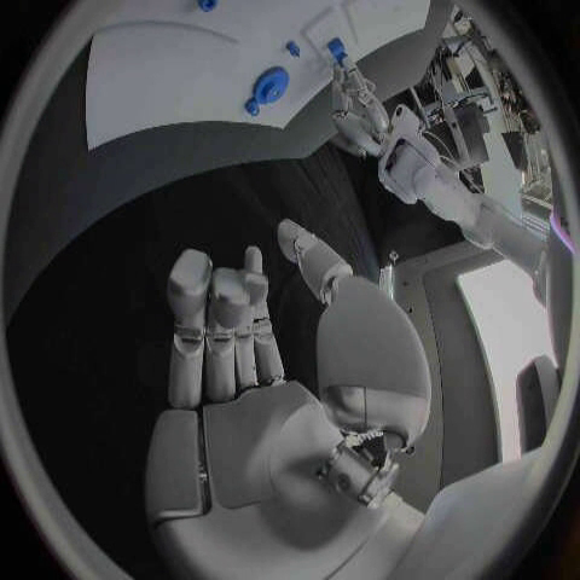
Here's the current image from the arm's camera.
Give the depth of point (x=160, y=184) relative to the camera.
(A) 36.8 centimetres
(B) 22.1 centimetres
(B)
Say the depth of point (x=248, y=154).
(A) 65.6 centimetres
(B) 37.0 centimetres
(B)
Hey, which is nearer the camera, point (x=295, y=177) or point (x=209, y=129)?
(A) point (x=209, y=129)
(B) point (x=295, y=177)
(A)
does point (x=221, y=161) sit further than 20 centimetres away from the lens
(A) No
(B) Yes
(B)
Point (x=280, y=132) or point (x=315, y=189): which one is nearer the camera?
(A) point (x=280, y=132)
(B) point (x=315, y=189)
(A)
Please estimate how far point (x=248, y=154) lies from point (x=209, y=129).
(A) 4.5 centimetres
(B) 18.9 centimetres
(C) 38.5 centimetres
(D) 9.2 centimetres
(B)
